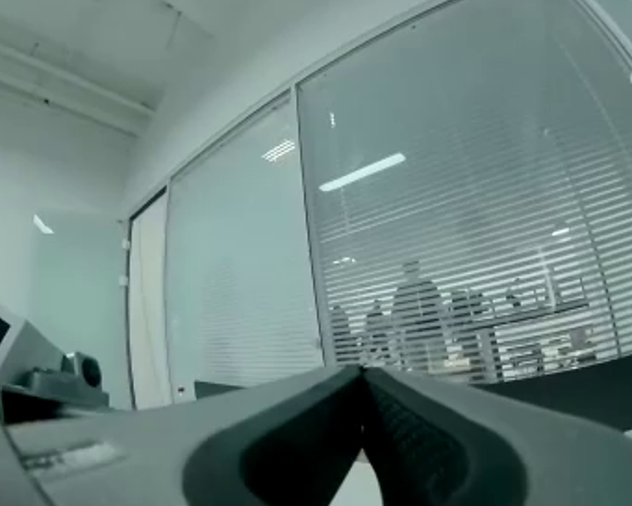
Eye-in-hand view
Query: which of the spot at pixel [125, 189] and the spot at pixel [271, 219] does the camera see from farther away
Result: the spot at pixel [125, 189]
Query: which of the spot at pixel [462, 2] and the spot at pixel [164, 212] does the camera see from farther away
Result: the spot at pixel [164, 212]
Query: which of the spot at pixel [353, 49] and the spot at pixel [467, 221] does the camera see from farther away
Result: the spot at pixel [353, 49]
